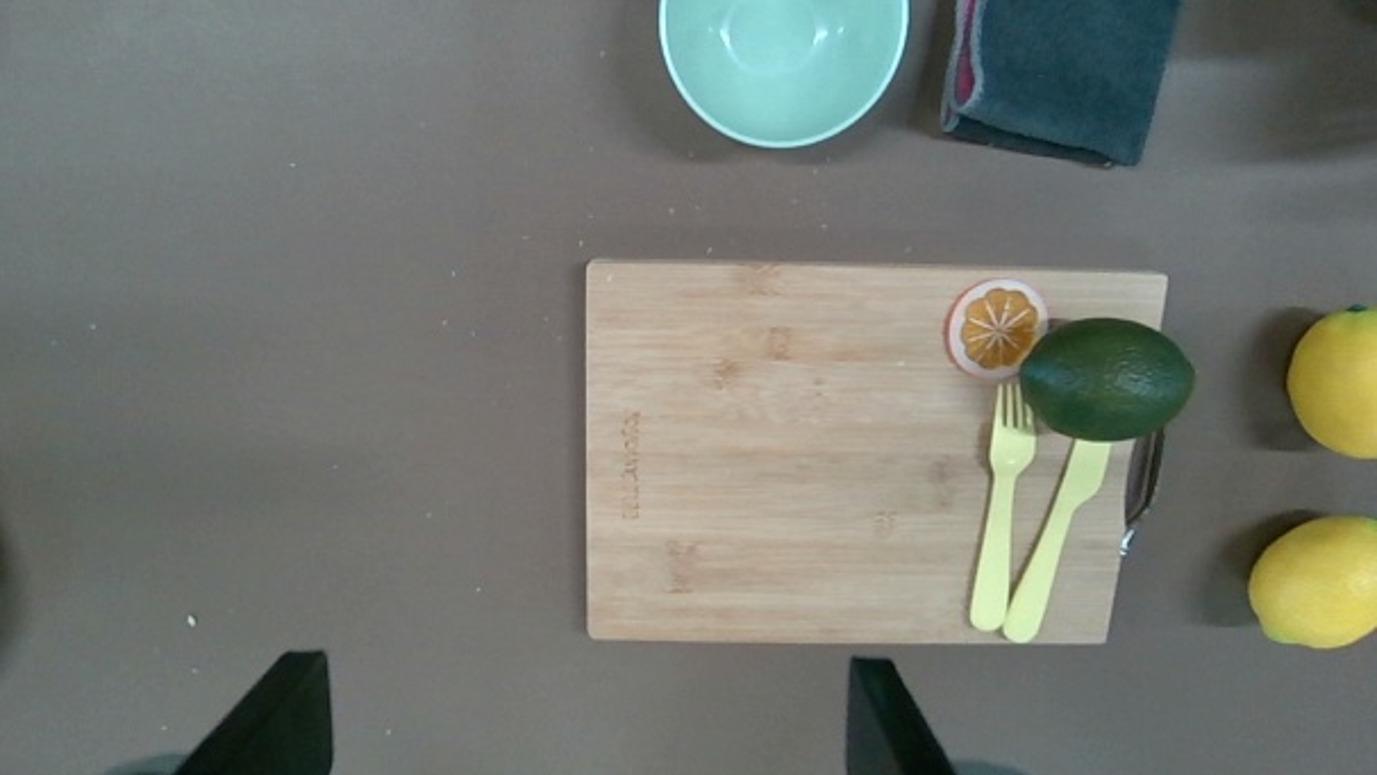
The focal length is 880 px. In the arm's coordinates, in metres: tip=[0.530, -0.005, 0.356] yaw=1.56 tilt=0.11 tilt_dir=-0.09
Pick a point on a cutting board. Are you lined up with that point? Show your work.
Cutting board: pixel (789, 432)
Where the gripper would land: (635, 323)
Gap right in the picture ~ 0.089 m
Gap up in the picture ~ -0.067 m
Picture right, in the arm's axes = (cos(yaw), sin(yaw)) = (cos(1.56), sin(1.56)) = (0.011, 1.000)
Picture up, in the arm's axes = (-sin(yaw), cos(yaw)) = (-1.000, 0.011)
Move = gap right * picture right + gap up * picture up = 0.089 * (0.011, 1.000) + (-0.067) * (-1.000, 0.011) = (0.068, 0.088) m
New position = tip + move = (0.530, -0.005) + (0.068, 0.088) = (0.598, 0.083) m
Length of the move = sqrt(0.068**2 + 0.088**2) = 0.111 m
Lined up (within 0.02 m)? 0.111 >= 0.02, so no
